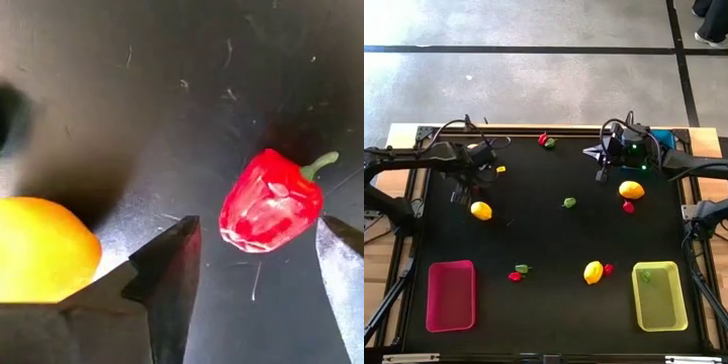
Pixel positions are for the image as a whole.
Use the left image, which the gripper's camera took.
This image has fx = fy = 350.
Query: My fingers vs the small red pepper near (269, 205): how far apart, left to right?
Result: 0.1 centimetres right
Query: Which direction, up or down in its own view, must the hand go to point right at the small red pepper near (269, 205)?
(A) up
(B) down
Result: (A) up
